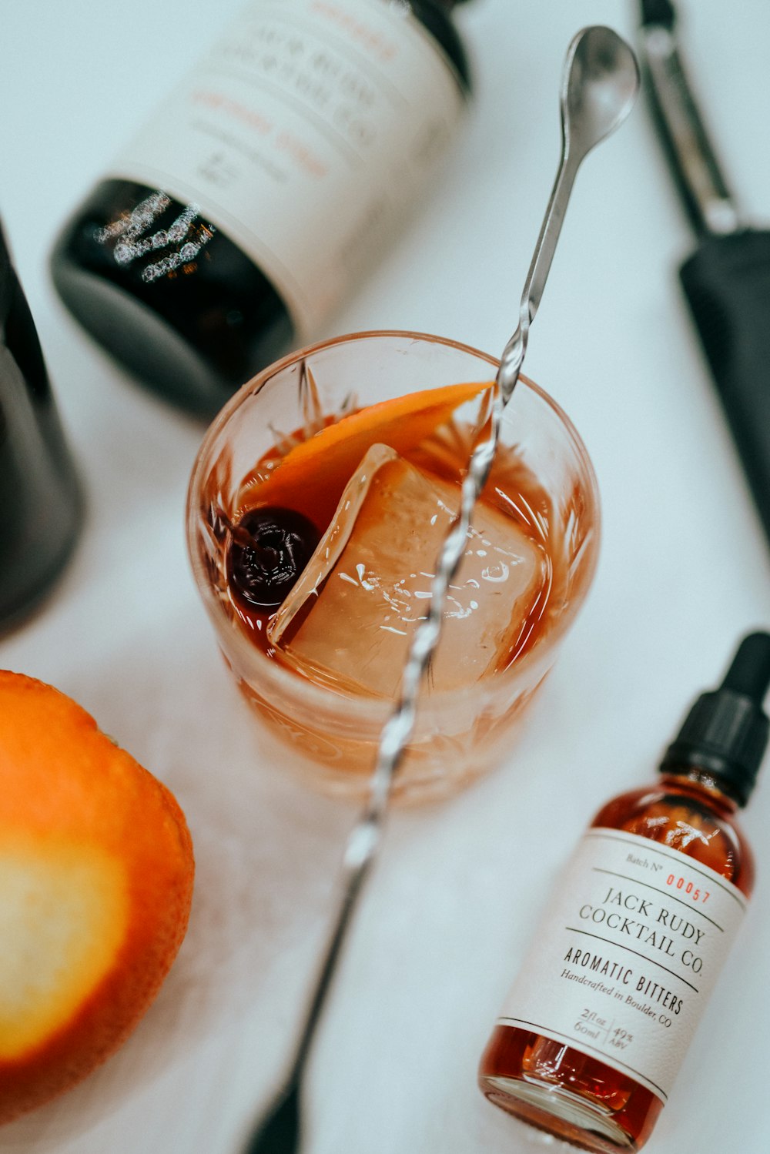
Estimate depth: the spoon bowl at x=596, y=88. 31.6 cm.
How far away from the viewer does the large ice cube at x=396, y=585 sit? 30.9 cm.
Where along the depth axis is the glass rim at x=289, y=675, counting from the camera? 28.2 cm.
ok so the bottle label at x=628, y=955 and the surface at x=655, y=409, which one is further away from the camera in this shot The surface at x=655, y=409.
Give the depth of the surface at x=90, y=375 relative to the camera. 37.3 cm.
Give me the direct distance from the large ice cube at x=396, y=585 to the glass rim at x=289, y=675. 3.7 cm.
